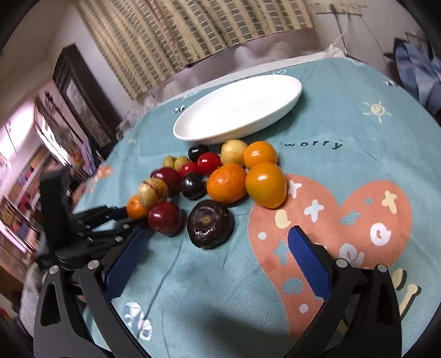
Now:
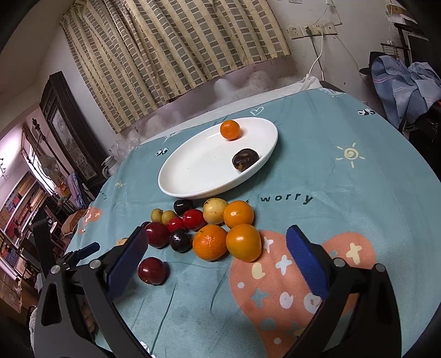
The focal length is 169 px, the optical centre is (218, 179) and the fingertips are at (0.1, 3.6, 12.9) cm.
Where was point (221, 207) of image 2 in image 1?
[241, 148]
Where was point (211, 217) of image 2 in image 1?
[230, 157]
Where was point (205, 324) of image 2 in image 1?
[214, 284]
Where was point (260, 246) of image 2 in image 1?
[284, 191]
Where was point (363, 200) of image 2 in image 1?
[394, 149]
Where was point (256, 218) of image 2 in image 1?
[280, 163]
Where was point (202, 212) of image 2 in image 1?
[220, 155]
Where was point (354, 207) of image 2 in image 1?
[385, 154]
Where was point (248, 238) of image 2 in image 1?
[272, 178]
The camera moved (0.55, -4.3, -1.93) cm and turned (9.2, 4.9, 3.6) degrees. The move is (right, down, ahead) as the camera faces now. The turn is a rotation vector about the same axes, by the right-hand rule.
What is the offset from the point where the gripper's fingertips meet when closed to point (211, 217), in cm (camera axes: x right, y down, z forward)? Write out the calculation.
Same point in image 1: (230, 157)
Lens distortion: small
Without the rotation = (230, 157) rotated by (-9.2, -4.9, -3.6) degrees = (215, 184)
Disparity in y = 184 − 217 = -33 px
Pixels from centre = 184 − 179 = 5 px
Depth = (focal length × move down − pixels from centre × move ahead) ÷ disparity = (169 × (-4.3) − 5 × (-1.93)) ÷ (-33) = (-726.7 − (-9.65)) ÷ (-33) = -717.05 ÷ (-33) = 21.7 cm
Right of the camera = (x − centre x) × depth ÷ focal length = (211 − 218) × 21.7 ÷ 169 = -0.9 cm
Down from the camera = (y − centre y) × depth ÷ focal length = (217 − 179) × 21.7 ÷ 169 = 4.9 cm
Offset = (right, down, depth) − fingertips = (-0.9, 4.9, 21.7) − (0.1, 3.6, 12.9) = (-1.0, 1.3, 8.8) cm
Between the fingers? no
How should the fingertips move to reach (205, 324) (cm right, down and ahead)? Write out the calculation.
Same point in image 1: (214, 284)
Lens distortion: too large to triangulate
Depth ≈ 12.6 cm
Right of the camera ≈ -1.3 cm
Down from the camera ≈ 15.0 cm
Offset = (right, down, depth) − fingertips = (-1.3, 15.0, 12.6) − (0.1, 3.6, 12.9) = (-1.4, 11.4, -0.3) cm
Between the fingers? no
